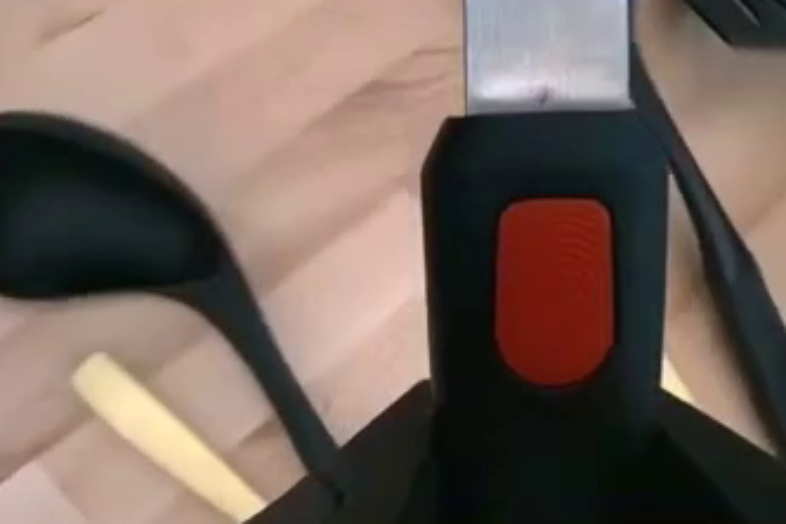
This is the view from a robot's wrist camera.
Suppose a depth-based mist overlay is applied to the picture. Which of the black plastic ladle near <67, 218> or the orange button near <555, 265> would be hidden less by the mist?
the orange button
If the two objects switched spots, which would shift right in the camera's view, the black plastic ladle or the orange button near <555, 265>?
the black plastic ladle
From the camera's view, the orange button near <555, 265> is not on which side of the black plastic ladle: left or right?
left
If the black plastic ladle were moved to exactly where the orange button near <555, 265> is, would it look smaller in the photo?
no
